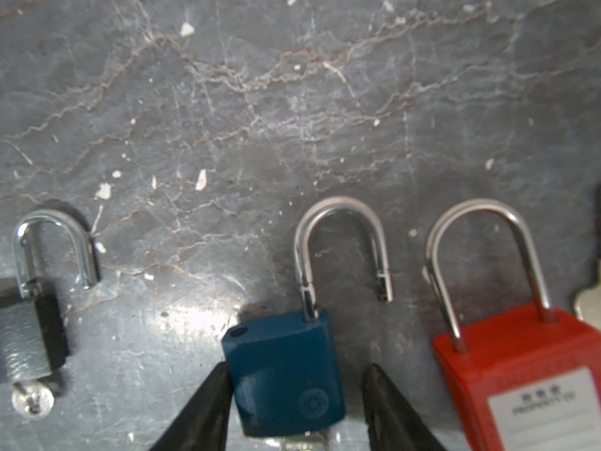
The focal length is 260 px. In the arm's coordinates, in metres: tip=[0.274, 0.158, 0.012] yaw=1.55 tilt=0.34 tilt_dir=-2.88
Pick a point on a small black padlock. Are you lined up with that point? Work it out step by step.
Small black padlock: pixel (8, 336)
Where the gripper would land: (295, 375)
Gap right in the picture ≈ -0.104 m
Gap up in the picture ≈ 0.014 m
Picture right, in the arm's axes = (cos(yaw), sin(yaw)) = (cos(1.55), sin(1.55)) = (0.021, 1.000)
Picture up, in the arm's axes = (-sin(yaw), cos(yaw)) = (-1.000, 0.021)
Move = gap right * picture right + gap up * picture up = -0.104 * (0.021, 1.000) + 0.014 * (-1.000, 0.021) = (-0.016, -0.104) m
New position = tip + move = (0.274, 0.158) + (-0.016, -0.104) = (0.258, 0.054) m
Distance to move = sqrt((-0.016)^2 + (-0.104)^2) = 0.105 m
Lined up (within 0.02 m)? 0.105 >= 0.02, so no
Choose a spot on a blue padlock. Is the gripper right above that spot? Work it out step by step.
Blue padlock: pixel (284, 372)
Where the gripper would land: (295, 375)
Gap right in the picture ≈ -0.002 m
Gap up in the picture ≈ 0.008 m
Picture right, in the arm's axes = (cos(yaw), sin(yaw)) = (cos(1.55), sin(1.55)) = (0.021, 1.000)
Picture up, in the arm's axes = (-sin(yaw), cos(yaw)) = (-1.000, 0.021)
Move = gap right * picture right + gap up * picture up = -0.002 * (0.021, 1.000) + 0.008 * (-1.000, 0.021) = (-0.008, -0.002) m
New position = tip + move = (0.274, 0.158) + (-0.008, -0.002) = (0.266, 0.156) m
Distance to move = sqrt((-0.008)^2 + (-0.002)^2) = 0.008 m
Lined up (within 0.02 m)? 0.008 < 0.02, so yes
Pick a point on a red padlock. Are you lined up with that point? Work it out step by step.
Red padlock: pixel (523, 376)
Where the gripper would land: (295, 375)
Gap right in the picture ≈ 0.066 m
Gap up in the picture ≈ 0.015 m
Picture right, in the arm's axes = (cos(yaw), sin(yaw)) = (cos(1.55), sin(1.55)) = (0.021, 1.000)
Picture up, in the arm's axes = (-sin(yaw), cos(yaw)) = (-1.000, 0.021)
Move = gap right * picture right + gap up * picture up = 0.066 * (0.021, 1.000) + 0.015 * (-1.000, 0.021) = (-0.014, 0.066) m
New position = tip + move = (0.274, 0.158) + (-0.014, 0.066) = (0.260, 0.224) m
Distance to move = sqrt((-0.014)^2 + 0.066^2) = 0.067 m
Lined up (within 0.02 m)? 0.067 >= 0.02, so no
